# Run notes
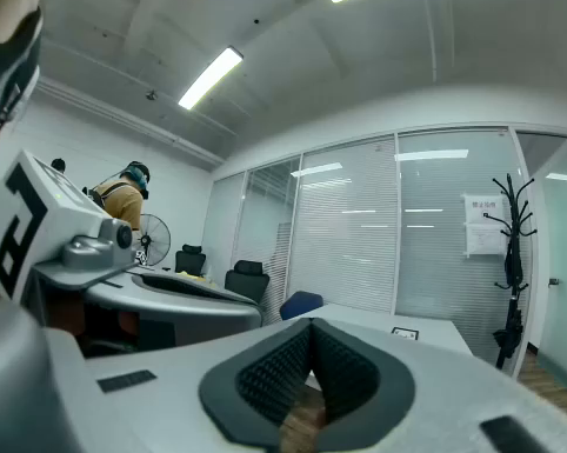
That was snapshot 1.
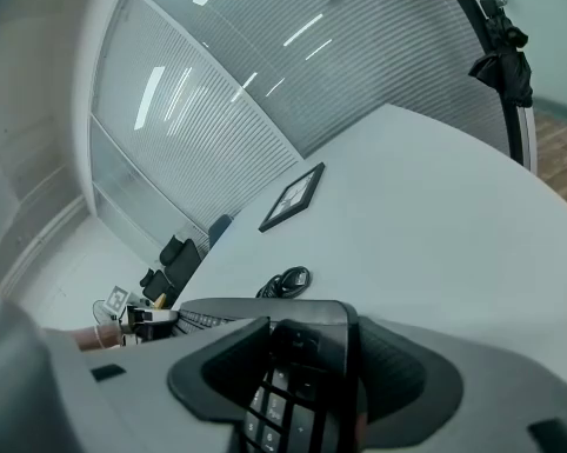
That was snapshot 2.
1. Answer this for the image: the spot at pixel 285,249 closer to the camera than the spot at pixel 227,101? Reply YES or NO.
YES
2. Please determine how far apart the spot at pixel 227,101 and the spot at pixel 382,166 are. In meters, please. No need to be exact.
0.8 m
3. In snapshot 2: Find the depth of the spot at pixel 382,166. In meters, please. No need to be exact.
0.2 m
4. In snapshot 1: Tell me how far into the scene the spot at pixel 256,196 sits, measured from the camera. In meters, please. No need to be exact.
2.6 m
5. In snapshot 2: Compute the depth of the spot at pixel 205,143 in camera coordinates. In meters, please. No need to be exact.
0.9 m
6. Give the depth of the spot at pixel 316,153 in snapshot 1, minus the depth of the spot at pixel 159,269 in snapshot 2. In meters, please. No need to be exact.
-0.6 m
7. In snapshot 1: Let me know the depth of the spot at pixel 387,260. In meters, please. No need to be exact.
1.3 m
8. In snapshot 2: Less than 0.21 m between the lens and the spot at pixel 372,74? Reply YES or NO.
NO
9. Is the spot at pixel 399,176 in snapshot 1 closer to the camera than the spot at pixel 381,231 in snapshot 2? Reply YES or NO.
NO
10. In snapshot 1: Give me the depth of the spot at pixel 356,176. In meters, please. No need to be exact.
1.6 m
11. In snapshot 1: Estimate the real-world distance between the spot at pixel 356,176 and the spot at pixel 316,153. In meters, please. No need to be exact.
0.7 m
